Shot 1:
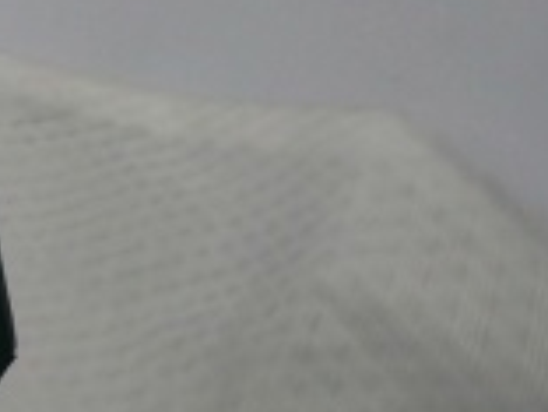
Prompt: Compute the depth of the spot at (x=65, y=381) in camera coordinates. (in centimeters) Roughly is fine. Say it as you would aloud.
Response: twenty centimetres

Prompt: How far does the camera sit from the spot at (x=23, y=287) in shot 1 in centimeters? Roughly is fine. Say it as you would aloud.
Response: twenty-two centimetres

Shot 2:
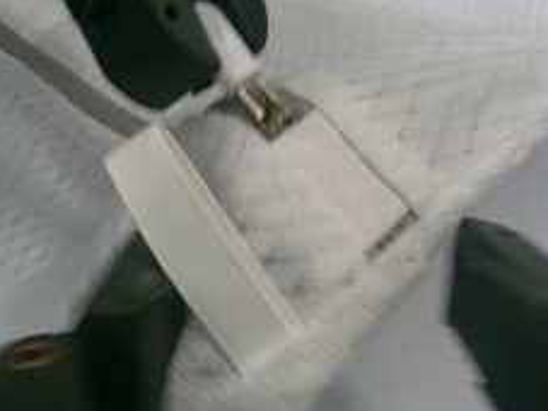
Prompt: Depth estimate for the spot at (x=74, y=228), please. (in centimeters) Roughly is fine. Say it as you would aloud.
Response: seventeen centimetres

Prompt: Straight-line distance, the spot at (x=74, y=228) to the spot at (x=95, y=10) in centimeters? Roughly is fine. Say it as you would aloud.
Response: ten centimetres

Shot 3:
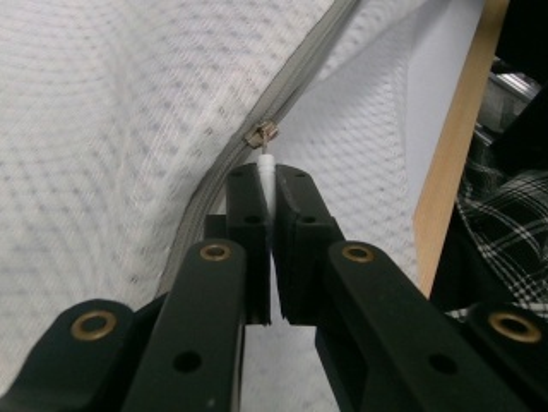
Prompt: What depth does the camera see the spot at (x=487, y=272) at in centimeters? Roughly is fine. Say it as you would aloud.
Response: twenty-eight centimetres

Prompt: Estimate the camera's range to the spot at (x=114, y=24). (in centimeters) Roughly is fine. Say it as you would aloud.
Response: sixteen centimetres

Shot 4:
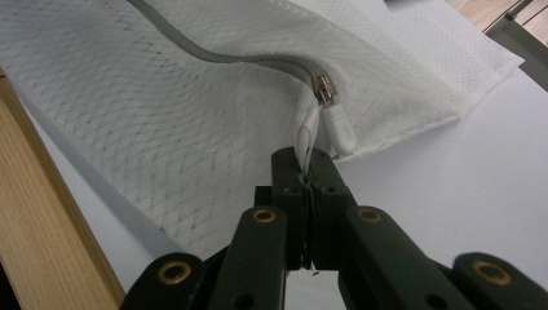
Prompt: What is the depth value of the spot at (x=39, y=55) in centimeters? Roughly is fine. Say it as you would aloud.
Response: sixteen centimetres

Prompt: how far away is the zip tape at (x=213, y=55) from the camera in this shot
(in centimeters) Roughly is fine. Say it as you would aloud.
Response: eighteen centimetres

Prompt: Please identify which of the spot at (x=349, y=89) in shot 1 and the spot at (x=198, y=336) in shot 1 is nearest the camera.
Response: the spot at (x=198, y=336) in shot 1

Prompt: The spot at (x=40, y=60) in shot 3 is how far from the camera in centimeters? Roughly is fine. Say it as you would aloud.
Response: fifteen centimetres

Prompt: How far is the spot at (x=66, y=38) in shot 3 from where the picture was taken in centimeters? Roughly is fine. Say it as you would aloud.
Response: fifteen centimetres

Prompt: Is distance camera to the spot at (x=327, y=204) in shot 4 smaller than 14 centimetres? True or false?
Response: true

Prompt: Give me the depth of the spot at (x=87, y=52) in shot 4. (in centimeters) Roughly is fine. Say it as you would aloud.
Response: seventeen centimetres

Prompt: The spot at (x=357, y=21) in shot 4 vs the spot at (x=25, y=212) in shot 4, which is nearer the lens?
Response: the spot at (x=25, y=212) in shot 4

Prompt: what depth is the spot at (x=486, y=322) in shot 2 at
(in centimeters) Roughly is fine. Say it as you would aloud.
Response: nine centimetres

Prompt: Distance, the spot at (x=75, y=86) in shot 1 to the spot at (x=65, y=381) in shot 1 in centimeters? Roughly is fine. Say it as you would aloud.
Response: ten centimetres

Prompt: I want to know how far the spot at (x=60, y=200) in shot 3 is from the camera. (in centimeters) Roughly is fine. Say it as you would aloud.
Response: thirteen centimetres

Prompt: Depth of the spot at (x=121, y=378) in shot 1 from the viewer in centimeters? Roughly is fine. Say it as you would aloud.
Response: twenty centimetres

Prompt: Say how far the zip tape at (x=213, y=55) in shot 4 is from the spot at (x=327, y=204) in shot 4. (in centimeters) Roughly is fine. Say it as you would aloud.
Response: fourteen centimetres

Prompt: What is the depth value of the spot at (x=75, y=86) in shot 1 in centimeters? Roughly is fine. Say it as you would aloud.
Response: twenty-five centimetres

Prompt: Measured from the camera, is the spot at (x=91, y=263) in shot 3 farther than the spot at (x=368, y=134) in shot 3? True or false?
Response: false

